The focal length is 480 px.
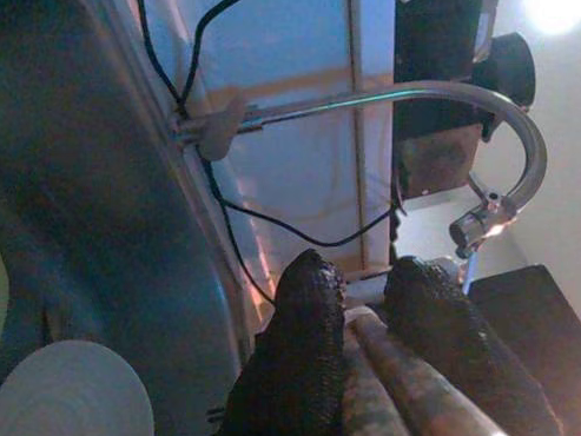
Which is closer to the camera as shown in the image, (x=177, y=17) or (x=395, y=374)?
(x=395, y=374)

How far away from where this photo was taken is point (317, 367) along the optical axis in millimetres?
65

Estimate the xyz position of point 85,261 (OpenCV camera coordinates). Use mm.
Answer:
(-208, 44, 497)

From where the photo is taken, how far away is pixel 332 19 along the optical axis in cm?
44.7

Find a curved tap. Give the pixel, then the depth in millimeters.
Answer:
(460,91), 469 millimeters

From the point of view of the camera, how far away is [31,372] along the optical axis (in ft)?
1.328

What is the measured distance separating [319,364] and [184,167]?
0.434 m

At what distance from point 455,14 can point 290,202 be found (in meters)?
0.323

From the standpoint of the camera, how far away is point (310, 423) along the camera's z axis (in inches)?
2.34

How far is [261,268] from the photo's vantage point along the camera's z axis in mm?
770

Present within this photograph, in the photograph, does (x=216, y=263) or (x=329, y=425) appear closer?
(x=329, y=425)

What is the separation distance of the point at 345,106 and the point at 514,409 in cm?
45.2

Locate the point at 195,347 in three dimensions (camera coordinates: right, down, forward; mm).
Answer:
(-108, 148, 546)

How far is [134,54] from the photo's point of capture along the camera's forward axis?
390mm

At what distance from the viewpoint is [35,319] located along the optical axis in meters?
0.449

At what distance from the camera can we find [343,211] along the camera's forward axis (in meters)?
0.696

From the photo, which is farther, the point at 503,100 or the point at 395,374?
the point at 503,100
